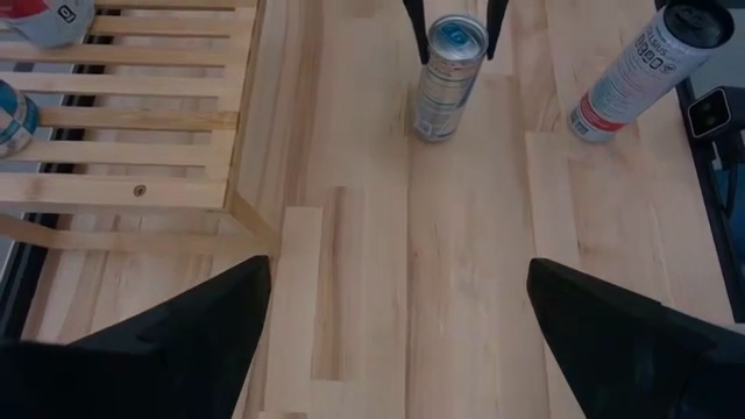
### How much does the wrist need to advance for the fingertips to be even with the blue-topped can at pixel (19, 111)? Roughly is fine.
The blue-topped can at pixel (19, 111): 15 centimeters.

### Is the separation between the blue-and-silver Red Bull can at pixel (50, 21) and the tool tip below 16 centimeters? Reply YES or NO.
NO.

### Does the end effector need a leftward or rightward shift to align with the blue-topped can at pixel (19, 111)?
Hmm, left.

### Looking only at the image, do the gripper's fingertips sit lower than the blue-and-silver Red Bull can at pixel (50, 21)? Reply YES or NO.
YES.

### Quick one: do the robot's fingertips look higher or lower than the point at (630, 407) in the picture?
The robot's fingertips are higher in the picture.

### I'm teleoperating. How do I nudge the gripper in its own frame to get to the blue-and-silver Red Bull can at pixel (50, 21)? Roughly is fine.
Shift 23 centimeters to the left, 9 centimeters up and 19 centimeters forward.

